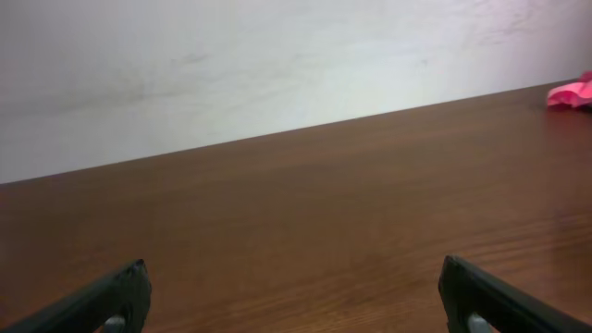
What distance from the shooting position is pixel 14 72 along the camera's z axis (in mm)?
492

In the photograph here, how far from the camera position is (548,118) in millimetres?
551

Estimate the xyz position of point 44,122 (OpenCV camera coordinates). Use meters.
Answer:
(-0.455, -0.080, 0.535)

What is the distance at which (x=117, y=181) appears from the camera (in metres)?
0.524

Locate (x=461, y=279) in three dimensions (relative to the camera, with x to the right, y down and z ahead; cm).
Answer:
(4.6, 3.1, 8.3)

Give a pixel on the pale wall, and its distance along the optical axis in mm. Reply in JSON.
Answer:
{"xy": [278, 65], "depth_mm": 570}

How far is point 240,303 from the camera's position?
0.285m

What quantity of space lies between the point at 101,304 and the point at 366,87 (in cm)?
61.7

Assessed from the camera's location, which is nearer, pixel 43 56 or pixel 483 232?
pixel 483 232

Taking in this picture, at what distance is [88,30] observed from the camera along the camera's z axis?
484mm

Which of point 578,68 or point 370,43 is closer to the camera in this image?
point 370,43

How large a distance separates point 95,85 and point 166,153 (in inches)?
6.56

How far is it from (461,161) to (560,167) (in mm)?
125

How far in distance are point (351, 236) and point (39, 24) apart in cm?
57.1

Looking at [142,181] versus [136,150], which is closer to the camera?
[142,181]

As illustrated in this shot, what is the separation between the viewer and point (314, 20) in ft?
1.788

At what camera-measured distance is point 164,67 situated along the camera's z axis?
0.533 metres

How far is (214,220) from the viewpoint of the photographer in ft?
1.310
